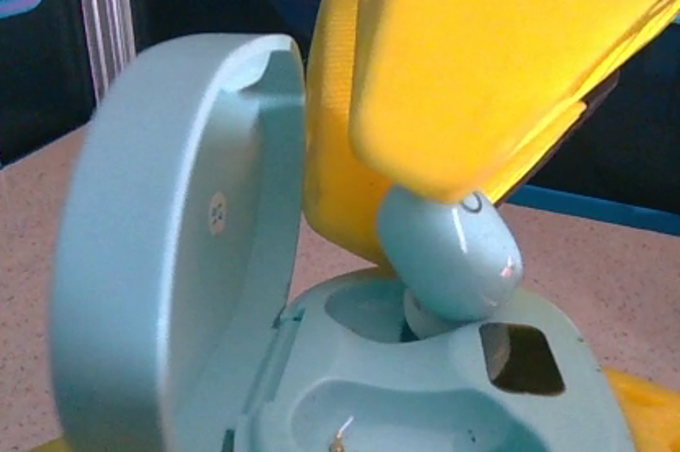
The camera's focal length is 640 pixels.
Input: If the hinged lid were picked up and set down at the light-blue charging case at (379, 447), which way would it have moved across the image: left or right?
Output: right
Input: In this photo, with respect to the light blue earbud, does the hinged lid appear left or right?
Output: left
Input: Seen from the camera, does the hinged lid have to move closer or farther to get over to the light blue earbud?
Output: farther
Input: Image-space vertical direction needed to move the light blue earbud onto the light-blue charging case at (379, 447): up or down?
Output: down
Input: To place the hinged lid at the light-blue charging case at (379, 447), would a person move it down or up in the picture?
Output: down
